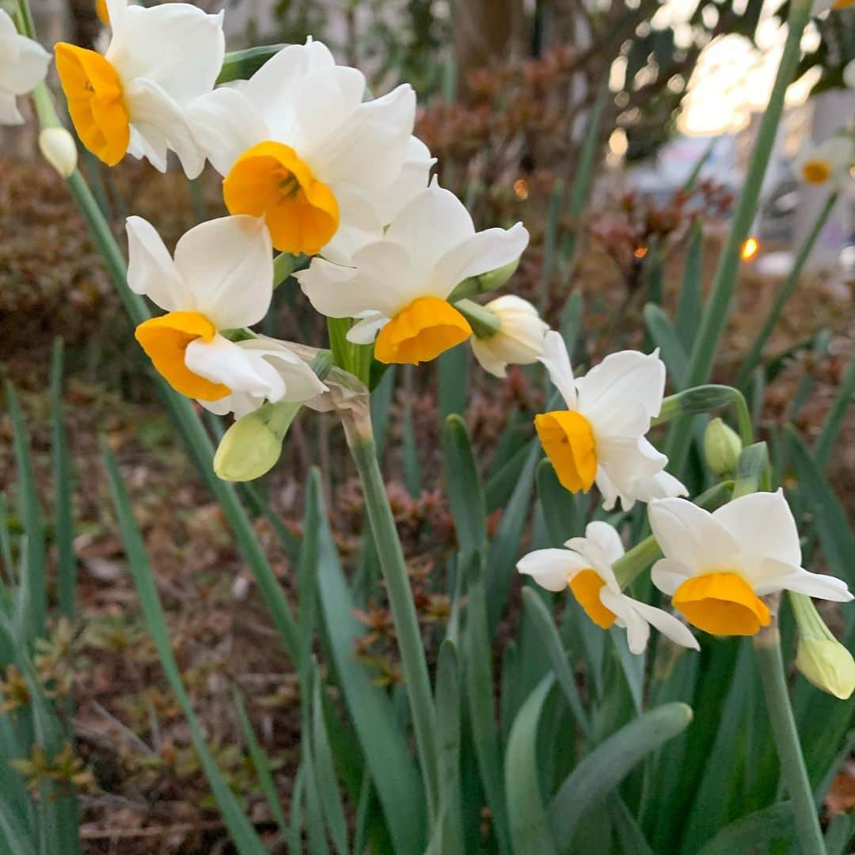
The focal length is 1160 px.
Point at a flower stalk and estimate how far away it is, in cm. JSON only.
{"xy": [397, 596], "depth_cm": 19.9}
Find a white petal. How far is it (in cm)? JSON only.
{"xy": [169, 48], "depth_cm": 17.2}
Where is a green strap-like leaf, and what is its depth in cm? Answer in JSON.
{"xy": [612, 767], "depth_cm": 20.9}
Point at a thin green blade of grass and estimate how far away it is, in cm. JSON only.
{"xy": [61, 490], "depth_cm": 30.2}
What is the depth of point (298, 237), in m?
0.163
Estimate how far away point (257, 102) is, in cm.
16.3
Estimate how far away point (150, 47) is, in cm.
17.2
